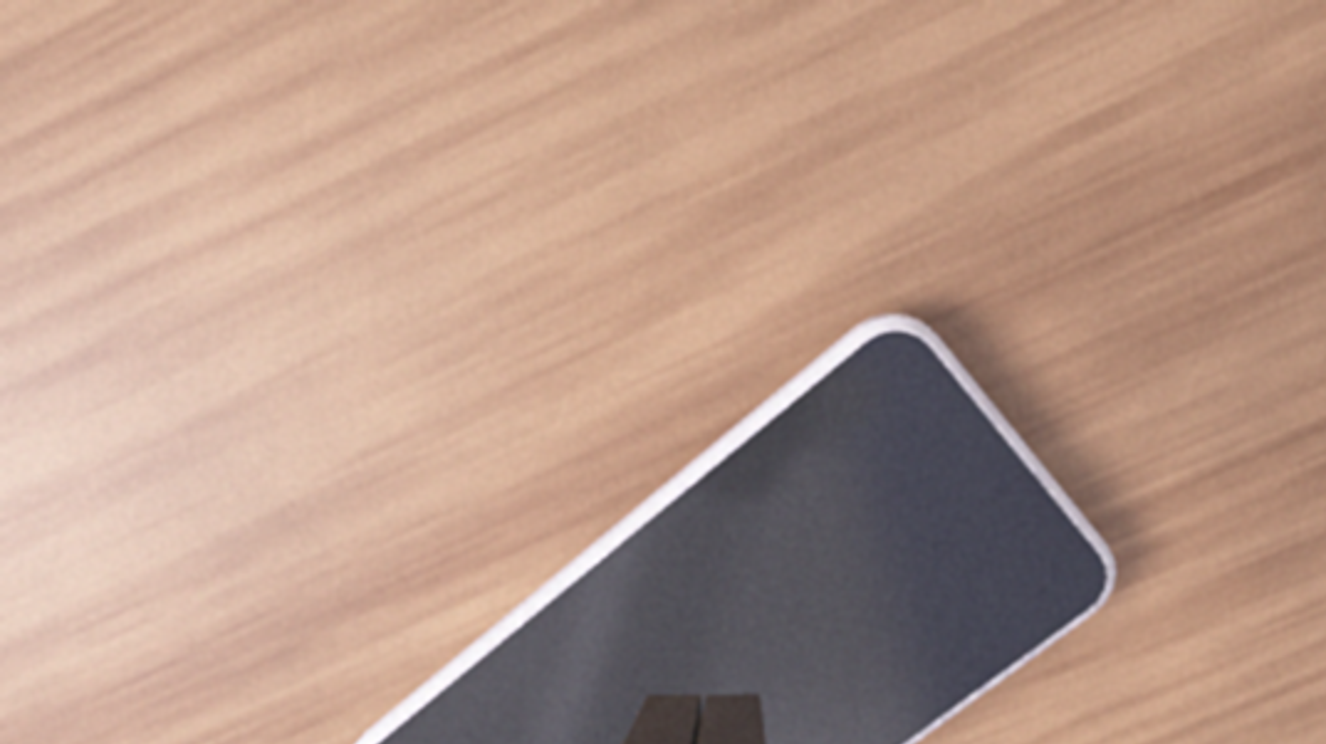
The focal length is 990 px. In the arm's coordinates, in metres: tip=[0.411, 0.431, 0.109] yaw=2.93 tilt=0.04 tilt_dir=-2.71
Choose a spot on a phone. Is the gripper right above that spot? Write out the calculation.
Phone: pixel (770, 587)
Going straight down, the gripper lands at: (727, 566)
Gap right in the picture ≈ 0.008 m
Gap up in the picture ≈ -0.004 m
Picture right, in the arm's axes = (cos(yaw), sin(yaw)) = (cos(2.93), sin(2.93)) = (-0.978, 0.210)
Picture up, in the arm's axes = (-sin(yaw), cos(yaw)) = (-0.210, -0.978)
Move = gap right × picture right + gap up × picture up = 0.008 × (-0.978, 0.210) + (-0.004) × (-0.210, -0.978) = (-0.007, 0.006) m
New position = tip + move = (0.411, 0.431) + (-0.007, 0.006) = (0.404, 0.437) m
Length of the move = √((-0.007)² + 0.006²) = 0.009 m
Lined up (within 0.02 m)? 0.009 < 0.02, so yes
